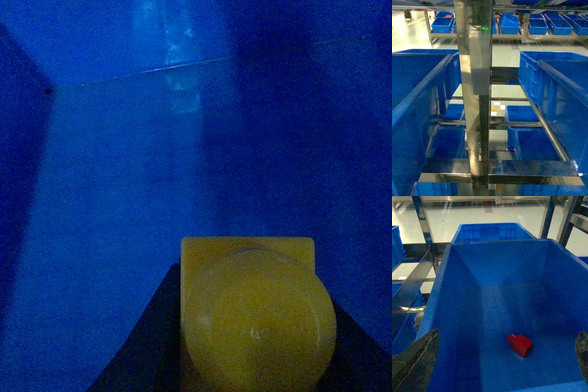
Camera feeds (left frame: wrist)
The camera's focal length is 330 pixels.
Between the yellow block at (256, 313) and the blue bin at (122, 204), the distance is 19.7 cm.
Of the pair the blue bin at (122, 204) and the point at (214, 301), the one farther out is the blue bin at (122, 204).
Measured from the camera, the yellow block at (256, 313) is 6.5 cm away.
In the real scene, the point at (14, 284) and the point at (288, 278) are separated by 22.7 cm, point to point.
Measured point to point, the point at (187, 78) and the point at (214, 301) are 26.4 cm apart.
